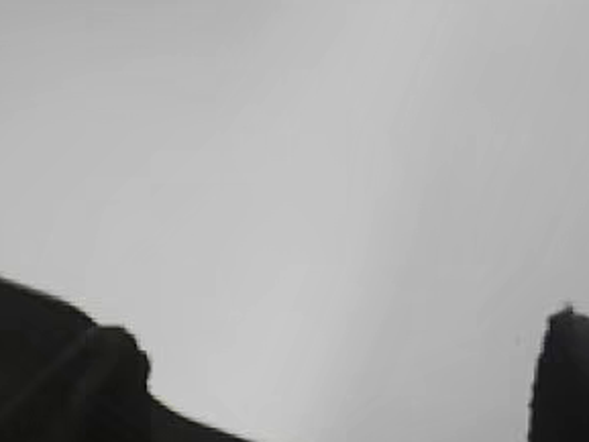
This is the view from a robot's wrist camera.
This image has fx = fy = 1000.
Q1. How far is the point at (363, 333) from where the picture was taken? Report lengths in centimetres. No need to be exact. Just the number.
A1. 37

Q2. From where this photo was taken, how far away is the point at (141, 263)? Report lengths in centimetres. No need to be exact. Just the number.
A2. 38

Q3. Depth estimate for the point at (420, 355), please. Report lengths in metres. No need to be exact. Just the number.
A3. 0.37

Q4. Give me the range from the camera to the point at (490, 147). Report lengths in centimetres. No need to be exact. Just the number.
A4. 39

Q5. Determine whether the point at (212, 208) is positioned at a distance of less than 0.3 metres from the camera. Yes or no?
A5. no

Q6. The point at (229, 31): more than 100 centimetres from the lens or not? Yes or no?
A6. no

